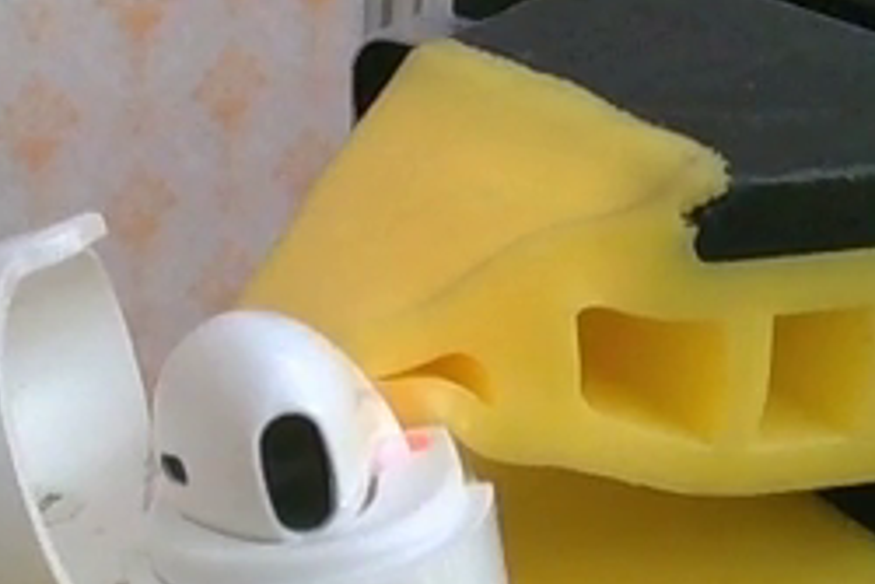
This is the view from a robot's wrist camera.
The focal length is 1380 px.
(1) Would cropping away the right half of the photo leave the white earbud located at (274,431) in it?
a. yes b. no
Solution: a
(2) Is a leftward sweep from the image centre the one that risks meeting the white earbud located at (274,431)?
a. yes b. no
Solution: a
